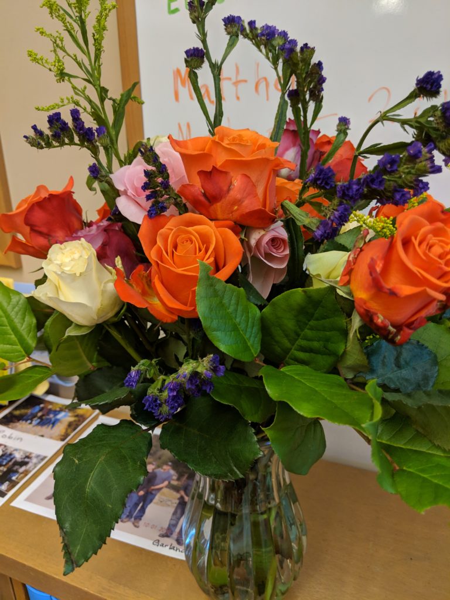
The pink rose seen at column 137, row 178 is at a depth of 40.5 centimetres.
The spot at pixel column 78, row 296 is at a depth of 40.2 centimetres.
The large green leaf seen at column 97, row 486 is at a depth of 38.4 centimetres.
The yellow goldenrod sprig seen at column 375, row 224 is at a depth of 36.4 centimetres.
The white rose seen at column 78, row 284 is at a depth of 39.8 centimetres.
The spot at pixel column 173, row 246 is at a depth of 37.8 centimetres.
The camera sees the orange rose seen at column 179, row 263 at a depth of 37.2 centimetres.
